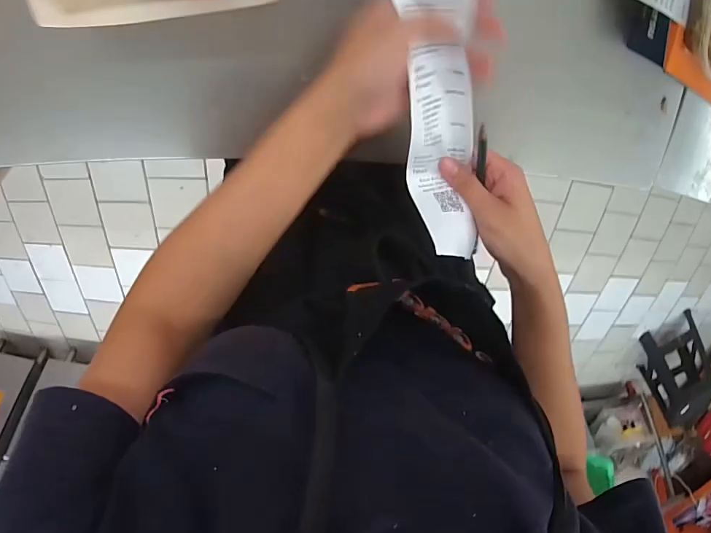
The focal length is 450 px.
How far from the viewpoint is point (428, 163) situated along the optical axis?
0.334m

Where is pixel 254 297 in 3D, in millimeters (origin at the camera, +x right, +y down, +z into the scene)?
(-87, 27, 380)

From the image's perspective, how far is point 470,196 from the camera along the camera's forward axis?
1.107 ft

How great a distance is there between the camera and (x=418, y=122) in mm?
304

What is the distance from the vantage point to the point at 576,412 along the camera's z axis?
34.6 cm

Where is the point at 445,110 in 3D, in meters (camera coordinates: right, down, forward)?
(0.070, -0.112, 0.313)

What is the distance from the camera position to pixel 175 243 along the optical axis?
11.78 inches

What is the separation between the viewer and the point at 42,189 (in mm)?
1268

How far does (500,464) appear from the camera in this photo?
0.688ft

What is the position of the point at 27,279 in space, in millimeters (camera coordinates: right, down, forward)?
(-1394, 64, 1558)

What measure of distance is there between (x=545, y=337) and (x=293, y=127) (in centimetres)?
24.7

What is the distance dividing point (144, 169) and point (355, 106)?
1197 millimetres

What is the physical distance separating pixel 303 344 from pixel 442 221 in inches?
5.64

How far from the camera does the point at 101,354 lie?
0.894ft

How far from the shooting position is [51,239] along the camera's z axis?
1.415 metres
